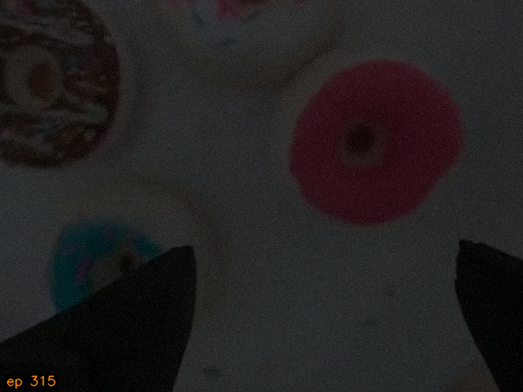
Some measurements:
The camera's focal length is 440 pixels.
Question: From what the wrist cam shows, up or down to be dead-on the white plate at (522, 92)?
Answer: Up.

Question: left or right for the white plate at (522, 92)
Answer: Right.

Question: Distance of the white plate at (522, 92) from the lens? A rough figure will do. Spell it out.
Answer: Twelve centimetres.

